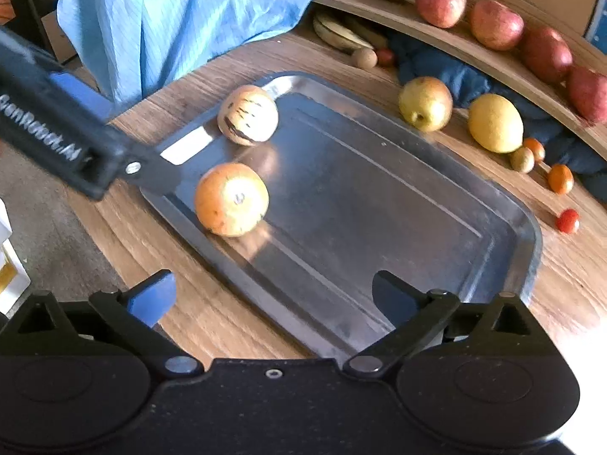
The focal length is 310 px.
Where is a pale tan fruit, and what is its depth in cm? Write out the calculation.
Location: (248, 116)
Opposite edges: (227, 137), (270, 97)
Span in pixels = √((270 - 227)² + (137 - 97)²) = 59 px
Physical span ≈ 4.7 cm
Depth = focal length · physical span / span in pixels = 310 · 4.7 / 59 = 24.7 cm
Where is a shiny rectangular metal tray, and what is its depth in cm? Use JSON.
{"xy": [365, 197], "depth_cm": 23.9}
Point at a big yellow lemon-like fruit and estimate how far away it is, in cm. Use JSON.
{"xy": [496, 123], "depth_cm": 23.8}
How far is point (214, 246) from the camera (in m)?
0.202
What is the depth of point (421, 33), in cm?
28.7
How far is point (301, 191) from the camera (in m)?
0.243
